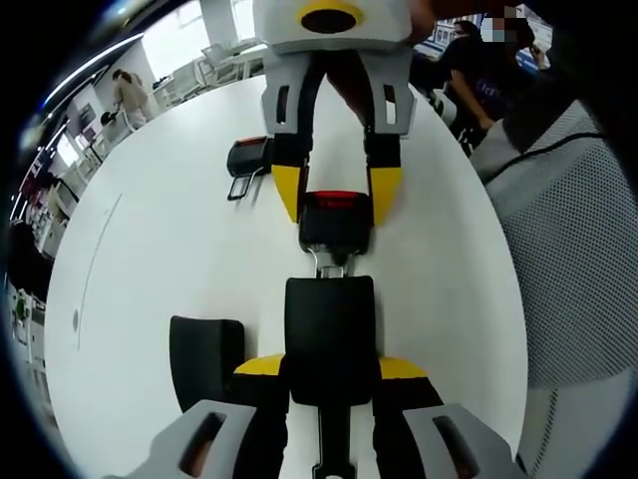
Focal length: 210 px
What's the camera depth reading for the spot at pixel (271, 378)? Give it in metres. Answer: 0.078 m.
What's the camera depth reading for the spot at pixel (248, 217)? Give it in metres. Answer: 0.181 m.
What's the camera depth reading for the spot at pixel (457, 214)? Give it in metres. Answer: 0.172 m.
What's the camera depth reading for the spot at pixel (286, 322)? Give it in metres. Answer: 0.115 m.
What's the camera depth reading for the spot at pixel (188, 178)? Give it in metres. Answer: 0.218 m.
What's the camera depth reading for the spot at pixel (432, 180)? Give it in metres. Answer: 0.191 m.
